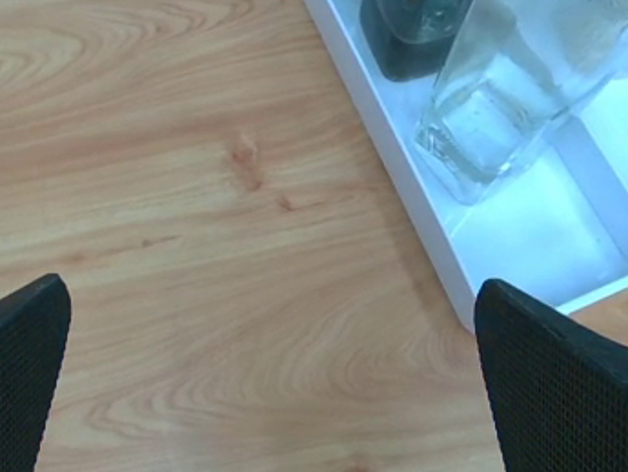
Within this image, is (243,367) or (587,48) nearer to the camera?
(587,48)

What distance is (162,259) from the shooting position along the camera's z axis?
0.369m

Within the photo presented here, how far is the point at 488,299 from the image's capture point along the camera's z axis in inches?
5.69

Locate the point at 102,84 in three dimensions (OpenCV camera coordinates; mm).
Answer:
(-120, -86, 393)

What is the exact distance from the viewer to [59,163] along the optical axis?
14.96 inches

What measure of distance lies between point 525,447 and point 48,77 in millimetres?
351

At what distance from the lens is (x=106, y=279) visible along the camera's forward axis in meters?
0.365

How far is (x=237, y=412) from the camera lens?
13.80 inches

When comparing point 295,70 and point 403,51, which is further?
point 295,70

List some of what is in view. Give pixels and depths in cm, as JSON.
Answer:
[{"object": "tray", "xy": [392, 141], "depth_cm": 35.7}]

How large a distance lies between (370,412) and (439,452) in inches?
1.48

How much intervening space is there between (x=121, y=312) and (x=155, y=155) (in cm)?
8.7

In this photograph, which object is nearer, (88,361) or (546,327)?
(546,327)

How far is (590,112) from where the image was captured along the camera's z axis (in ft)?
1.295

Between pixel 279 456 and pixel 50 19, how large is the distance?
27.7 centimetres

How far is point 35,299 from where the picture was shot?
129 millimetres

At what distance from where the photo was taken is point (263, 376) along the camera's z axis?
14.00 inches

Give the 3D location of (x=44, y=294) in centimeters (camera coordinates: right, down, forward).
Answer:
(-5.2, 1.1, 13.4)
